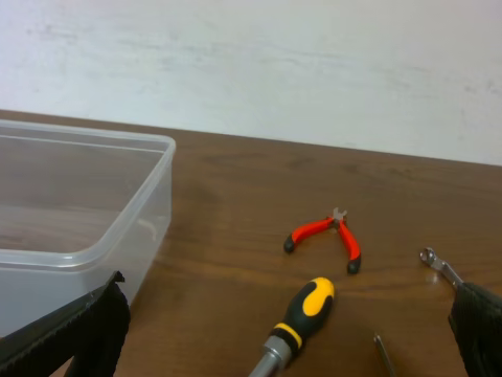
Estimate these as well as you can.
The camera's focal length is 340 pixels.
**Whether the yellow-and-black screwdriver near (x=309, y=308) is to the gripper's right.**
yep

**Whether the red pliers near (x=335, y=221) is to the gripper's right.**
yep

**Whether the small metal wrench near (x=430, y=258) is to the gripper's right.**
yep

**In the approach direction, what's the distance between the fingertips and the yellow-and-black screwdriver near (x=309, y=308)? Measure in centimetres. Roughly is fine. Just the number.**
14

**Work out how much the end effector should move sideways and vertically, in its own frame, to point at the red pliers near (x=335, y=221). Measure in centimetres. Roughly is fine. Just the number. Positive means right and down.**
(6, 14)

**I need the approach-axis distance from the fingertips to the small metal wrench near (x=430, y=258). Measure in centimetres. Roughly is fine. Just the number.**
24

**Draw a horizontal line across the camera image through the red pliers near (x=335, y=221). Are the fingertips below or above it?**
below

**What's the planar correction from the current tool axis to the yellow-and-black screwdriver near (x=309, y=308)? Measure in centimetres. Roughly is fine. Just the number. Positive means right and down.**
(2, 13)

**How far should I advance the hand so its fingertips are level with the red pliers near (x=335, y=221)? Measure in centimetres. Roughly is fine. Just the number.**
29

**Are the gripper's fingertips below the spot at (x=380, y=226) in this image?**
yep

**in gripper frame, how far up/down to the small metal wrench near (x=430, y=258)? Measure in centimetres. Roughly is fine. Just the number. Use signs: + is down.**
16

